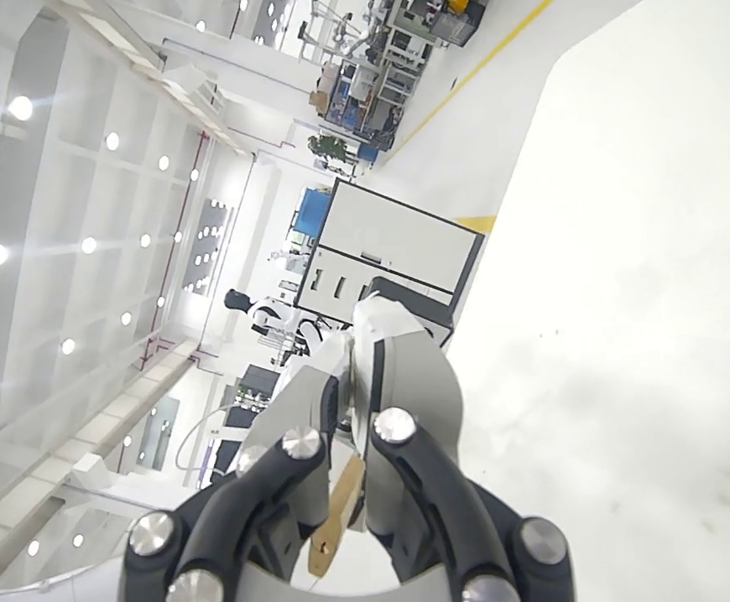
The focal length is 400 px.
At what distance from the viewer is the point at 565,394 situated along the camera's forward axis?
35.0 cm

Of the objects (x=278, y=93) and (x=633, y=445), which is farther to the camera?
(x=278, y=93)

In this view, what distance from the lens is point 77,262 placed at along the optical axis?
13.944 feet

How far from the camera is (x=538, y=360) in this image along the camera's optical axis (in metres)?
0.400

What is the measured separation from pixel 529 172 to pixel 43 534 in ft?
18.714

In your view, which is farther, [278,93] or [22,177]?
[278,93]

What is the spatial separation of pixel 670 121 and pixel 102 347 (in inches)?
243.65

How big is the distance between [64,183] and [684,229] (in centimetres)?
484.8

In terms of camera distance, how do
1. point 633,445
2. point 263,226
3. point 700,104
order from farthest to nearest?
point 263,226
point 700,104
point 633,445

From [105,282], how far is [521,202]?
218.64 inches

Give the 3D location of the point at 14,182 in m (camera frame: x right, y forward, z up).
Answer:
(-3.001, 3.183, 1.048)

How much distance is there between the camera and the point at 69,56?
340.6 cm

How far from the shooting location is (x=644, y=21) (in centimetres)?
40.5

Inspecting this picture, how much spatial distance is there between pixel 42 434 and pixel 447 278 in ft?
16.197

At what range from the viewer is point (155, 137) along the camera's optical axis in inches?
203.19

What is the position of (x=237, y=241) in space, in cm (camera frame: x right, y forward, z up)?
(-204.0, 654.7, 99.3)

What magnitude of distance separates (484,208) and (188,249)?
5264 millimetres

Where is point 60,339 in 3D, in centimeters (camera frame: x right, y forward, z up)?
(-344.9, 423.4, -41.3)

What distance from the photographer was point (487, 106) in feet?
10.272

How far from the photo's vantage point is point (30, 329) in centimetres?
375.6

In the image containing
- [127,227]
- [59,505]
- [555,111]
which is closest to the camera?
[555,111]

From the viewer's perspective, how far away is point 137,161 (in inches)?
192.17

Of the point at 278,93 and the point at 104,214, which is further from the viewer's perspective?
the point at 278,93
